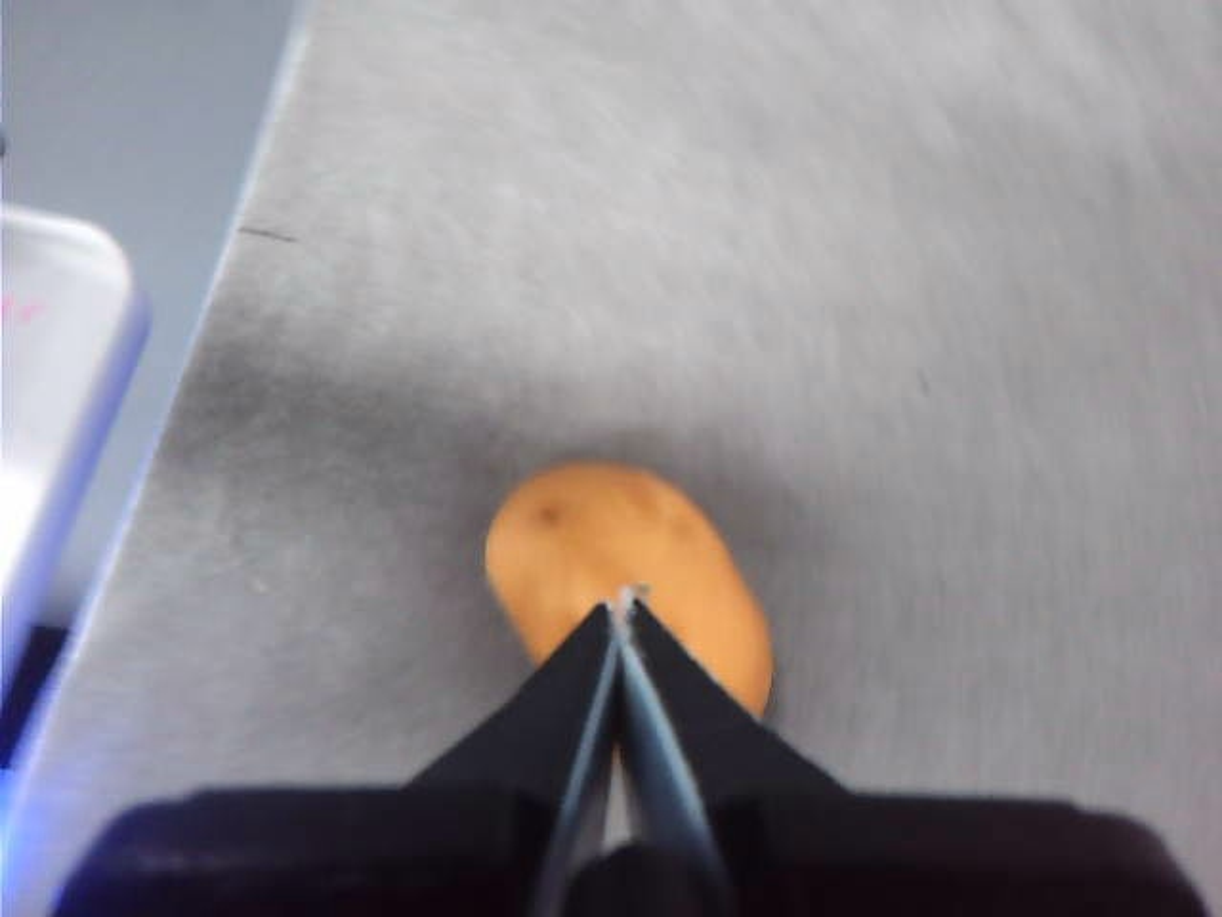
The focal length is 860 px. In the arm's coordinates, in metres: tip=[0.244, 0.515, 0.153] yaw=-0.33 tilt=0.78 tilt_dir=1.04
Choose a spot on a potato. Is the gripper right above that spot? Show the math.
Potato: at (594, 545)
Going straight down, the gripper lands at: (532, 708)
Offset right in the image ≈ 0.007 m
Offset up in the image ≈ 0.034 m
Image right, in the arm's axes = (cos(yaw), sin(yaw)) = (cos(-0.33), sin(-0.33)) = (0.946, -0.324)
Image up, in the arm's axes = (-sin(yaw), cos(yaw)) = (0.324, 0.946)
Move = offset right · image right + offset up · image up = 0.007 · (0.946, -0.324) + 0.034 · (0.324, 0.946) = (0.018, 0.030) m
New position = tip + move = (0.244, 0.515) + (0.018, 0.030) = (0.262, 0.545) m
Distance to move = √(0.018² + 0.030²) = 0.035 m
Lined up (within 0.02 m)? 0.035 ≥ 0.02, so no
